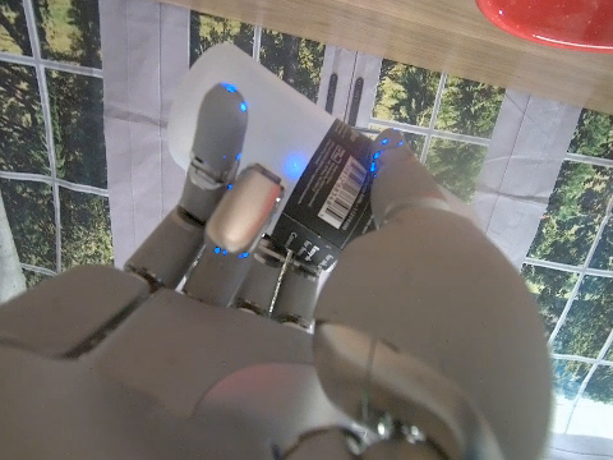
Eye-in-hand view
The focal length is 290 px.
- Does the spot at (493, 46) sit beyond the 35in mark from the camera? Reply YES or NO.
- NO
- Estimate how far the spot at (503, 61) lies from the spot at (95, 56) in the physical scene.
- About 25.5in, straight-line.
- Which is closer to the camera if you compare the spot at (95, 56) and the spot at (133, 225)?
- The spot at (95, 56), I think.
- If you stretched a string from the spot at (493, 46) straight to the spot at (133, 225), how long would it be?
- About 25.9in, straight-line.
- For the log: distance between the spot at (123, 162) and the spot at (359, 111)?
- Estimated: 18.0in.
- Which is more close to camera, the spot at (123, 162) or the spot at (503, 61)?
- The spot at (503, 61) sits closer.
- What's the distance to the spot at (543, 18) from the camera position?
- The depth is 7.4in.
